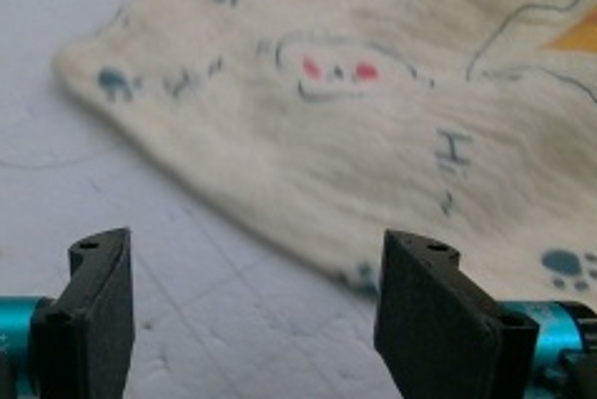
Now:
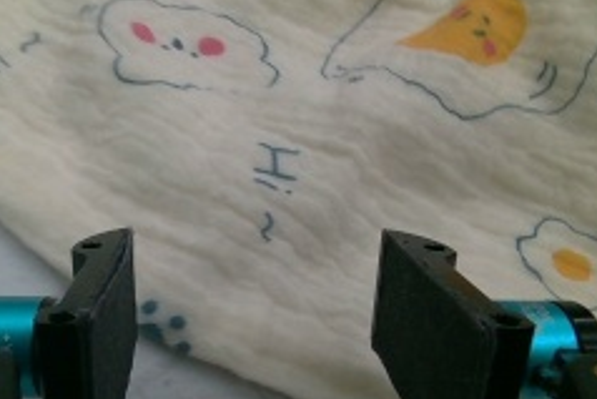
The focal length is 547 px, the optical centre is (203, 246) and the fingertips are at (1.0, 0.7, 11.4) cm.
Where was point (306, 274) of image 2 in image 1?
[479, 242]
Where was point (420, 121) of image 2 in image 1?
[575, 113]
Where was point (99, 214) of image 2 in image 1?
[308, 199]
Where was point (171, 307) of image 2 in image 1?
[379, 265]
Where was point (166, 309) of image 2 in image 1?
[368, 265]
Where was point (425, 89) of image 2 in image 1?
[578, 84]
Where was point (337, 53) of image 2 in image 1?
[476, 67]
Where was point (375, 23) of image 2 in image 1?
[506, 39]
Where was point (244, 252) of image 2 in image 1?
[431, 225]
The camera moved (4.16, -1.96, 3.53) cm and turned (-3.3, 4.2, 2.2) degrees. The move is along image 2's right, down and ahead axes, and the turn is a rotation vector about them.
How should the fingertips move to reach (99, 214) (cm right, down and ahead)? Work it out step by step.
Same point in image 1: (308, 199)
Lens distortion: small
Corrected for the turn = (308, 199) rotated by (3.3, -4.2, -2.2) degrees = (265, 165)
Disparity in x = 265 − 99 = 166 px
Pixels from centre = 265 − 203 = 62 px
Depth = (focal length × move right − pixels from centre × move ahead) / disparity = (547 × 4.16 − 62 × 3.53) / 166 = (2275.52 − 218.86) / 166 = 2056.66 / 166 = 12.4 cm
Right of the camera = (x − centre x) × depth / focal length = (99 − 203) × 12.4 / 547 = -2.4 cm
Down from the camera = (y − centre y) × depth / focal length = (214 − 246) × 12.4 / 547 = -0.7 cm
From the fingertips = (right, down, depth) − fingertips = (-2.4, -0.7, 12.4) − (1.0, 0.7, 11.4) = (-3.4, -1.4, 1.0) cm
If I closed now, would that point be between the fingertips? maybe
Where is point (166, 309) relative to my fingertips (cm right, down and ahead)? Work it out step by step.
Same point in image 1: (368, 265)
Lens distortion: small
Corrected for the turn = (368, 265) rotated by (3.3, -4.2, -2.2) degrees = (325, 228)
Disparity in x = 325 − 166 = 159 px
Pixels from centre = 325 − 203 = 122 px
Depth = (focal length × move right − pixels from centre × move ahead) / disparity = (547 × 4.16 − 122 × 3.53) / 159 = (2275.52 − 430.66) / 159 = 1844.86 / 159 = 11.6 cm
Right of the camera = (x − centre x) × depth / focal length = (166 − 203) × 11.6 / 547 = -0.8 cm
Down from the camera = (y − centre y) × depth / focal length = (309 − 246) × 11.6 / 547 = 1.3 cm
From the fingertips = (right, down, depth) − fingertips = (-0.8, 1.3, 11.6) − (1.0, 0.7, 11.4) = (-1.8, 0.6, 0.2) cm
If I closed now, would that point be between the fingertips? yes
